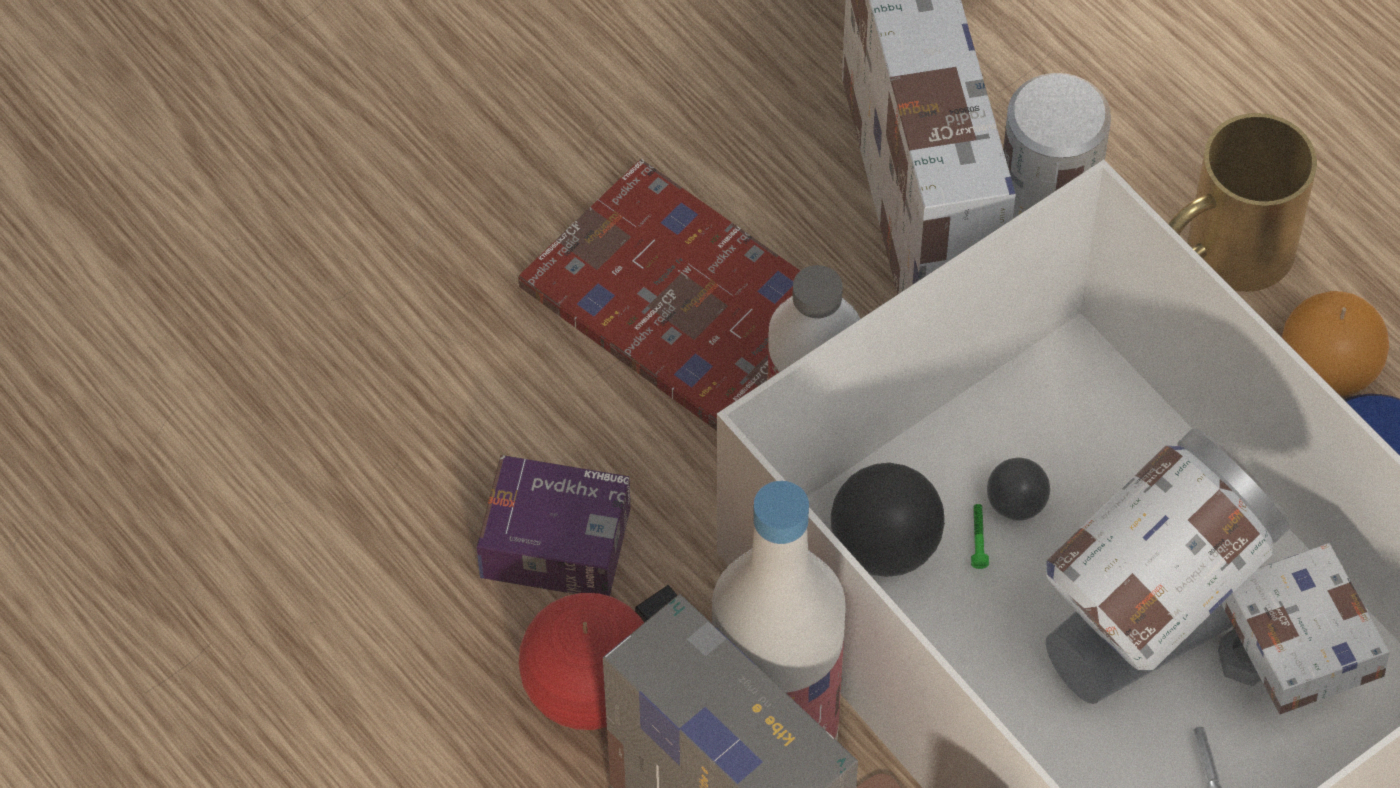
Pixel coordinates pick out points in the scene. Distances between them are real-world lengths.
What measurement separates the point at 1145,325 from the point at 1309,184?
0.138 m

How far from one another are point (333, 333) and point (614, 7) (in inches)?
12.62

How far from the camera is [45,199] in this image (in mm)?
2483

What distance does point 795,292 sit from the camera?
224.1 cm

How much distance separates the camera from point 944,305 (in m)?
2.282

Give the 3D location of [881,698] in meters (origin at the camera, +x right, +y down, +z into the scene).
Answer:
(0.109, 0.183, 2.228)

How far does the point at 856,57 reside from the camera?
2.448 metres

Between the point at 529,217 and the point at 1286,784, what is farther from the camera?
the point at 529,217

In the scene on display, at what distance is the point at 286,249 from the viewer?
2461 mm

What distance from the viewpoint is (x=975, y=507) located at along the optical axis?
2344 millimetres

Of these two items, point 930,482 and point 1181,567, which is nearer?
point 1181,567

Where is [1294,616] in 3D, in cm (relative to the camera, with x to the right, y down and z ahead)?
(35.4, 13.2, 221.1)

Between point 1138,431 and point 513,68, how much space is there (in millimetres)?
502

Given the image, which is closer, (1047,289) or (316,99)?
(1047,289)

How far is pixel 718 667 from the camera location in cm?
208.1

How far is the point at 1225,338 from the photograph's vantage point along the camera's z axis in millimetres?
2273

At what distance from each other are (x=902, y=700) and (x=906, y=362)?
229 mm
